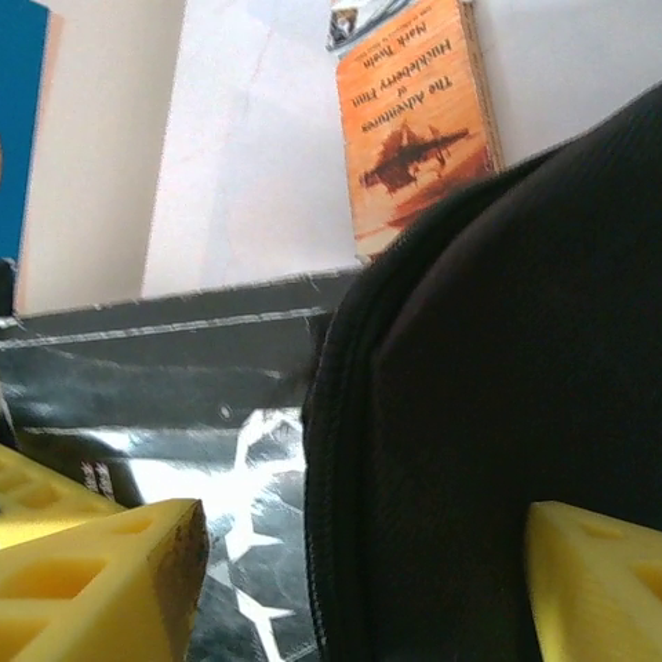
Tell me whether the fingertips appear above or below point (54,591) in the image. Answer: Above.
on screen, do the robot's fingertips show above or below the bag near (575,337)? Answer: Below.
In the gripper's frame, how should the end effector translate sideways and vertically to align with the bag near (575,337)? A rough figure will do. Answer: Right: 3 cm / up: 3 cm.
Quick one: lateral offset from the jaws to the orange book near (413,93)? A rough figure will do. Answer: Right: 3 cm.
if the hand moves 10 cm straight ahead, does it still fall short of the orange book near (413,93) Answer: Yes.
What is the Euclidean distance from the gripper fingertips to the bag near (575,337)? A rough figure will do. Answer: 5 cm.
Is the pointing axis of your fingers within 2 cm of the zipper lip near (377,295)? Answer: No.
